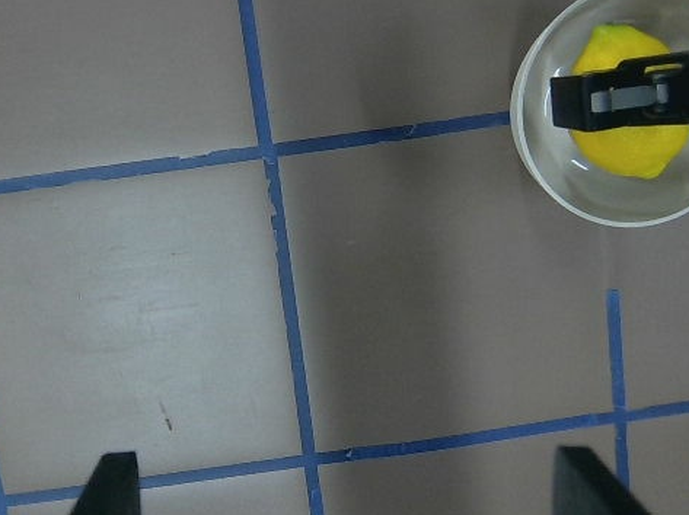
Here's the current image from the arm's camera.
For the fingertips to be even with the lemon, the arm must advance 272 millimetres.
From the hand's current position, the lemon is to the right.
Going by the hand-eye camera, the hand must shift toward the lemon up.
